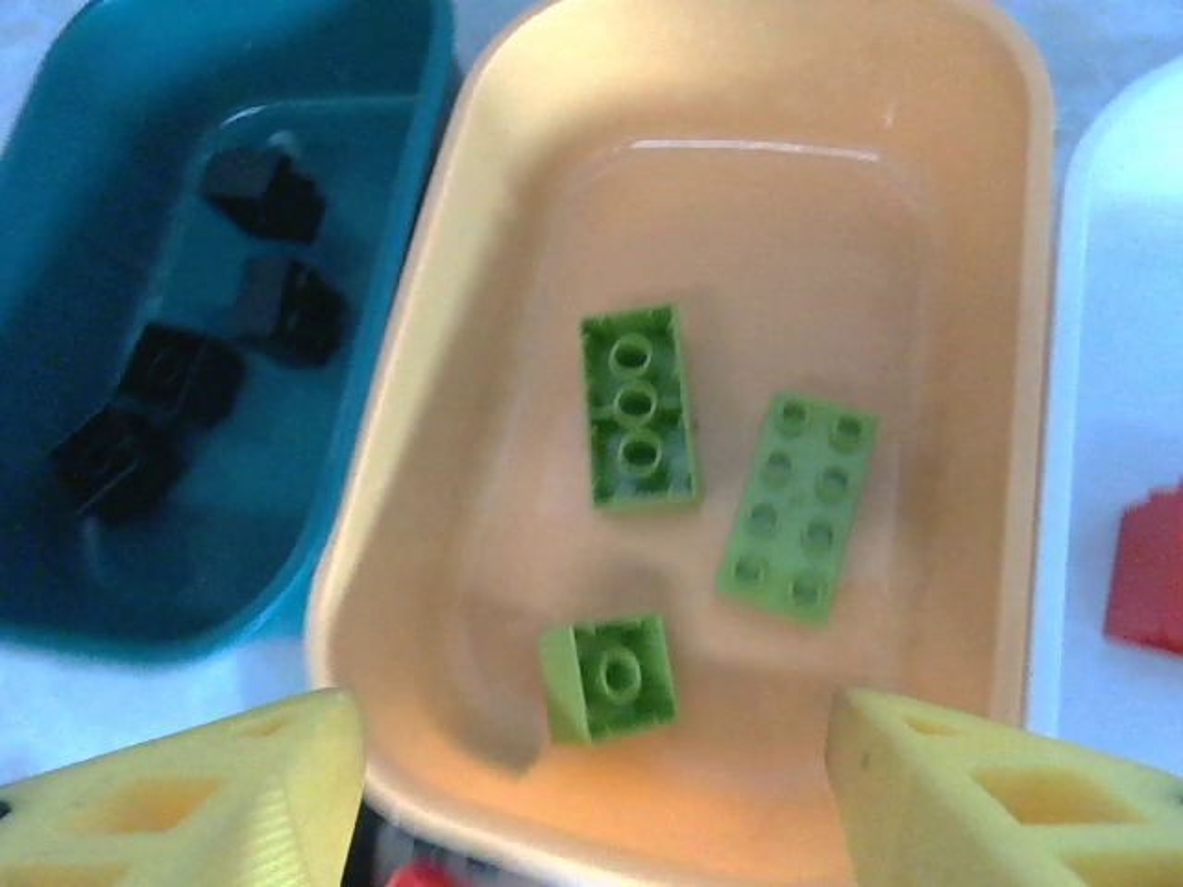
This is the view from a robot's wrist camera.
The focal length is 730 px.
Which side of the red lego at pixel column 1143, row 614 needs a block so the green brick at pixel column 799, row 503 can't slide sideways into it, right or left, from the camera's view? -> Left
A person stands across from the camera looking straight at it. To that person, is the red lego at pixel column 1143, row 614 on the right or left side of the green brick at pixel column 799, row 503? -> Left
